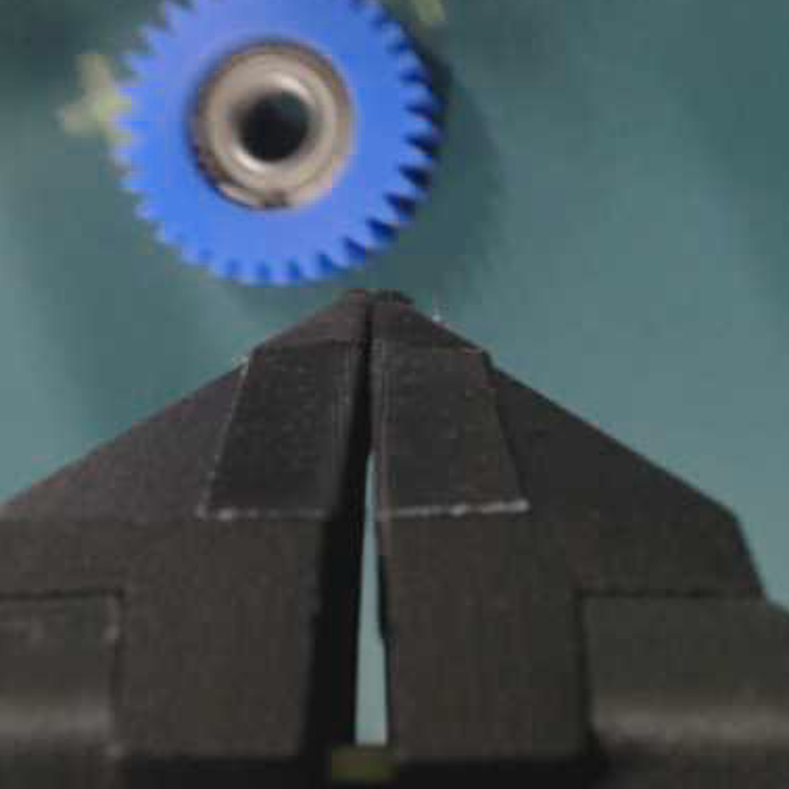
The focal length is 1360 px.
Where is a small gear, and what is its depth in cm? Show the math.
Pixel: (280, 120)
Edges: (122, 123), (433, 123)
Apparent size = 433 − 122 = 311 px
Actual size ≈ 6.3 cm
Distance = focal length × actual size ÷ apparent size = 1360 × 6.3 ÷ 311 = 27.5 cm
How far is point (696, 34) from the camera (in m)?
0.269
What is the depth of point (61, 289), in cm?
29.3
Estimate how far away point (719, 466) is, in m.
0.269
